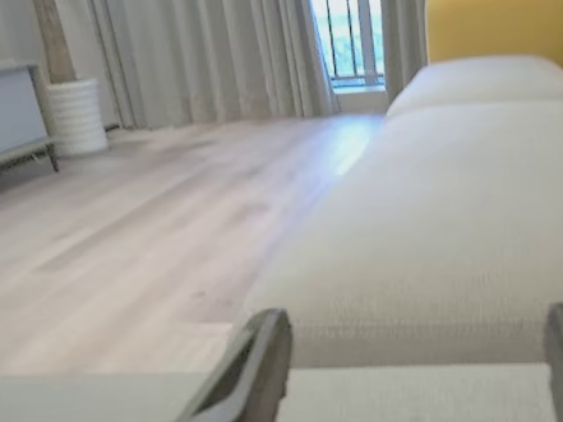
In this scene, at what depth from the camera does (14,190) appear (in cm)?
294.2

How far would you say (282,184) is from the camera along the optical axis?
2.42 metres

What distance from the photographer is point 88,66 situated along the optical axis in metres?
3.95

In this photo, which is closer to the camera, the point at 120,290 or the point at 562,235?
the point at 562,235

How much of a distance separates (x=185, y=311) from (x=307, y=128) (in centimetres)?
215.3

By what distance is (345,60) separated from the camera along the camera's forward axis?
387.4 centimetres

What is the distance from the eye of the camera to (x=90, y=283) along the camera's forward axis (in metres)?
1.74

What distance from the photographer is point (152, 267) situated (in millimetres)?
1778

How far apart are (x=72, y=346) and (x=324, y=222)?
2.671 ft

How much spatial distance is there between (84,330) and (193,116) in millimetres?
2742

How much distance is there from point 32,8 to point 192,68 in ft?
2.77

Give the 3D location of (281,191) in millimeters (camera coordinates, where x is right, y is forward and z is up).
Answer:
(5, 2319, 66)

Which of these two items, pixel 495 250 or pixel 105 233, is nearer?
pixel 495 250

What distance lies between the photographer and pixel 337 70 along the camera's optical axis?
3.90m

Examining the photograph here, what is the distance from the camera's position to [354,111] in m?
3.79

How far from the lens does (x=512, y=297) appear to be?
54.3 centimetres

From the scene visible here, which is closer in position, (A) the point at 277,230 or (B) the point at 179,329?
(B) the point at 179,329

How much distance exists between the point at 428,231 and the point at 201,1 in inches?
135.62

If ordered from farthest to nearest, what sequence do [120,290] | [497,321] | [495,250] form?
1. [120,290]
2. [495,250]
3. [497,321]

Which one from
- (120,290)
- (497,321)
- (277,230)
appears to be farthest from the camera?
(277,230)

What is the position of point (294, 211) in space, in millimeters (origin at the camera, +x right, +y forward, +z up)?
(44, 2079, -2)

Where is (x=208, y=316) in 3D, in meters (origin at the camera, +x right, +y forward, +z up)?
(-0.155, 1.416, -0.233)

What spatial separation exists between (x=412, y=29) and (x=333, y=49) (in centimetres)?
53.7
